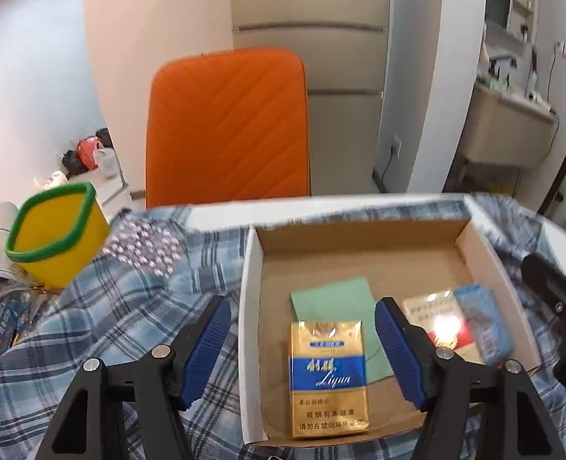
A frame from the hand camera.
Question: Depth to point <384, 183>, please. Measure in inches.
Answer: 57.1 inches

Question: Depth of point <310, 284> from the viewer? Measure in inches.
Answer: 9.2 inches

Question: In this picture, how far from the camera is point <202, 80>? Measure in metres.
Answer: 0.425 metres

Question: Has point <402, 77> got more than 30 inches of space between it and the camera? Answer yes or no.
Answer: yes

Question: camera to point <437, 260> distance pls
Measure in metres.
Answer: 0.244 metres

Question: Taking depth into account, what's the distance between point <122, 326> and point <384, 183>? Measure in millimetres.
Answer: 1515 millimetres

